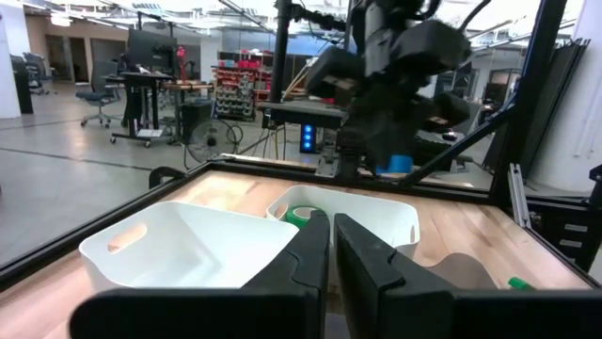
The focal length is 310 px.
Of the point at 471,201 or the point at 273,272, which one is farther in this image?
the point at 471,201

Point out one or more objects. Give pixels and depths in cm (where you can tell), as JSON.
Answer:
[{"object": "white tray", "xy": [367, 212], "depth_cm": 48.7}, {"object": "green tape roll", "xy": [303, 215]}]

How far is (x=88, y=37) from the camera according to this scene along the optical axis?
4399mm

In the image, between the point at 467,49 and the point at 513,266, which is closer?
the point at 467,49

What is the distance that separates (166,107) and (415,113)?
4.09 m

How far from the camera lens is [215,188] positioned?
2.105ft

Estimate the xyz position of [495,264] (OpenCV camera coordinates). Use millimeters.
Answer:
(280, 133, 440)

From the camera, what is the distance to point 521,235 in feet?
1.74

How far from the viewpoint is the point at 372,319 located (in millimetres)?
65

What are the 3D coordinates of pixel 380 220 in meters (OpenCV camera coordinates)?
(0.122, 0.075, 0.481)

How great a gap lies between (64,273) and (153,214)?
12.2cm

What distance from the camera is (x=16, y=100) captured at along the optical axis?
3.87 meters

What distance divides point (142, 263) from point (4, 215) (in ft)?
7.50

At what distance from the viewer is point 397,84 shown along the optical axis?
0.967 feet

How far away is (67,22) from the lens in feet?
14.19

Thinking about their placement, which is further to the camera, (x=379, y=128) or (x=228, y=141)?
(x=228, y=141)

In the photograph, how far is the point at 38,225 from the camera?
181.1 cm

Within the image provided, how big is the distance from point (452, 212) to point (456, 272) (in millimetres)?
212
